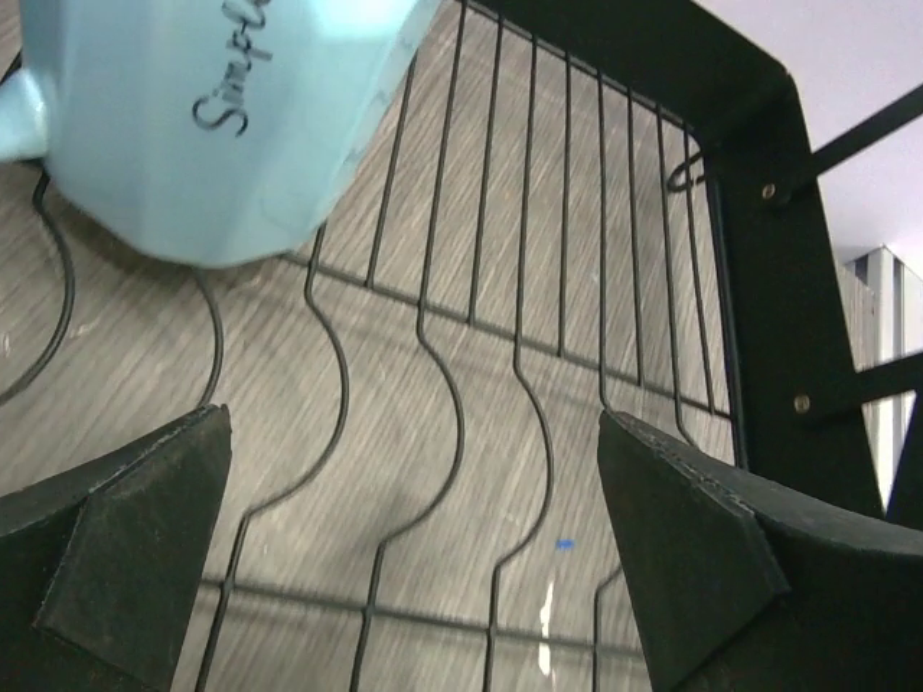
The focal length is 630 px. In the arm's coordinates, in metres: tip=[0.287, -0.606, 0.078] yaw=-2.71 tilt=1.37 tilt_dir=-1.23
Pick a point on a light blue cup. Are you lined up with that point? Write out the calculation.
Light blue cup: pixel (196, 107)
Where the gripper would land if lowered vertically: (349, 473)
Error right in the image: about -0.061 m
Error up in the image: about 0.039 m
Image right, in the arm's axes = (cos(yaw), sin(yaw)) = (cos(-2.71), sin(-2.71)) = (-0.908, -0.418)
Image up, in the arm's axes = (-sin(yaw), cos(yaw)) = (0.418, -0.908)
Move = error right * image right + error up * image up = -0.061 * (-0.908, -0.418) + 0.039 * (0.418, -0.908) = (0.072, -0.010) m
Goal = tip + move = (0.287, -0.606) + (0.072, -0.010) = (0.359, -0.616) m
Length of the move = sqrt(0.072^2 + (-0.010)^2) = 0.073 m
Lined up (within 0.02 m)? 0.073 >= 0.02, so no
